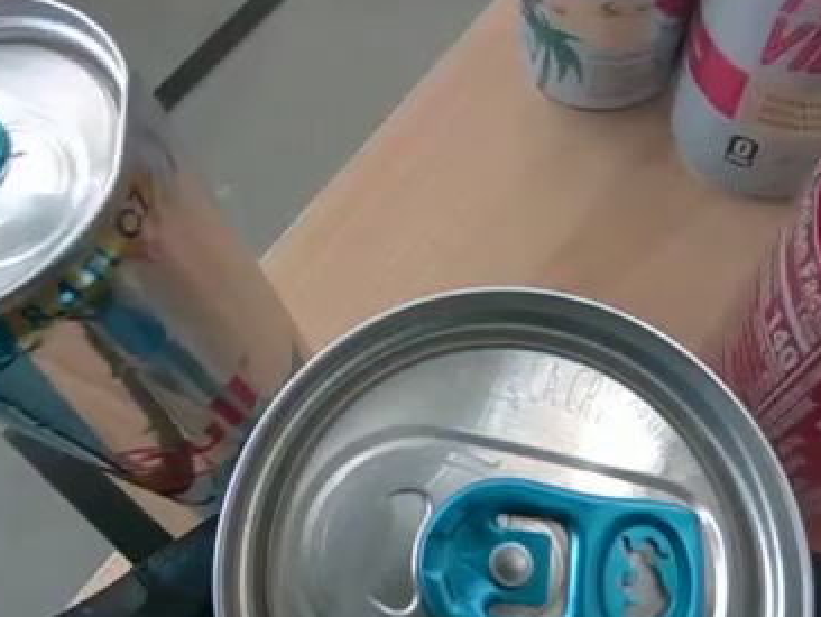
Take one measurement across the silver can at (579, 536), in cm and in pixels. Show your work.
True size: about 5.5 cm
Endpoints: (218, 536), (801, 536)
Apparent size = 801 - 218 = 583 px
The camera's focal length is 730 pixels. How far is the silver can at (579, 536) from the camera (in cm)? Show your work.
Depth = focal length * true size / apparent size = 730 * 5.5 / 583 = 6.9 cm
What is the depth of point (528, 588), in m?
0.067
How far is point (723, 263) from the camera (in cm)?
21.7
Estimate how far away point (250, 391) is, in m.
0.137
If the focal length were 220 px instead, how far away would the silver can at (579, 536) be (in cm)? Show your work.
Depth = focal length * true size / apparent size = 220 * 5.5 / 583 = 2.1 cm
